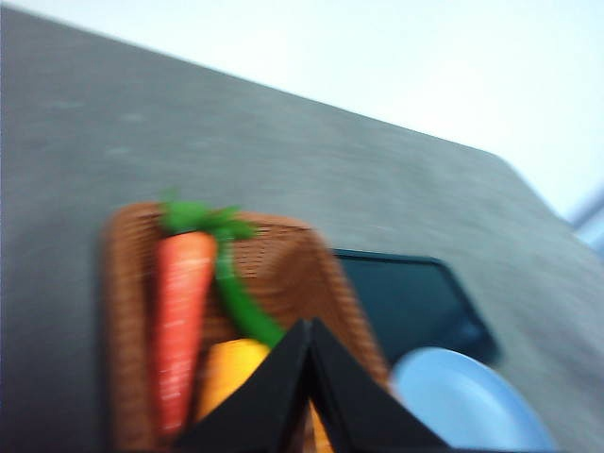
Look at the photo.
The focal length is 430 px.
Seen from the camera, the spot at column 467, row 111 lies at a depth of 101 centimeters.
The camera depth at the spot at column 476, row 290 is 62 centimeters.
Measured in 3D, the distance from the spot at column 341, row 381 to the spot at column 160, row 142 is 49 centimeters.
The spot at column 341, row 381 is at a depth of 9 centimeters.
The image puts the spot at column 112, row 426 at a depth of 28 centimeters.
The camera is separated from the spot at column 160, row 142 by 52 centimeters.
